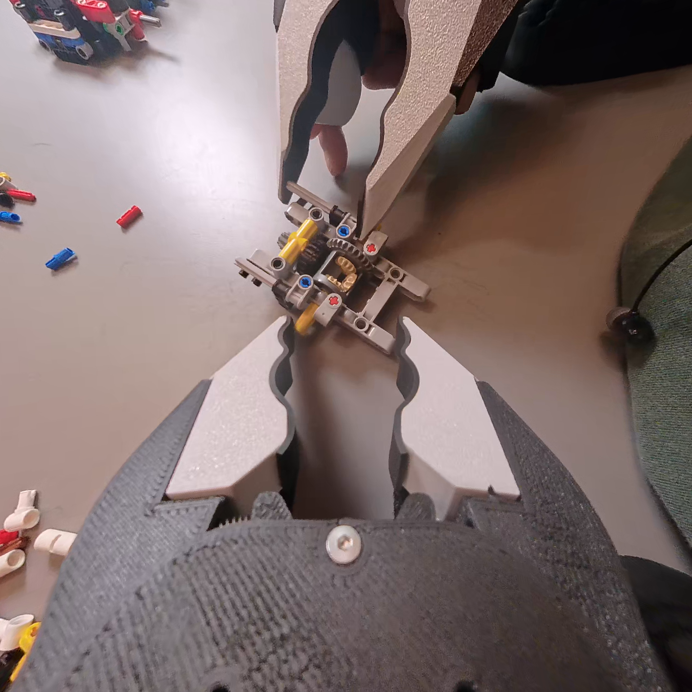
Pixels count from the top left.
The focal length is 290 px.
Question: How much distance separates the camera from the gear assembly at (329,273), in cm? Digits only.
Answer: 14.7

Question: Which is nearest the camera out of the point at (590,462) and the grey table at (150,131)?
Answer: point at (590,462)

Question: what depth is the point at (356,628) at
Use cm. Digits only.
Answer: 4.1

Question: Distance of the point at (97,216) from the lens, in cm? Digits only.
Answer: 18.2

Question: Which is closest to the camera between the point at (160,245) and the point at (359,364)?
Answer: point at (359,364)

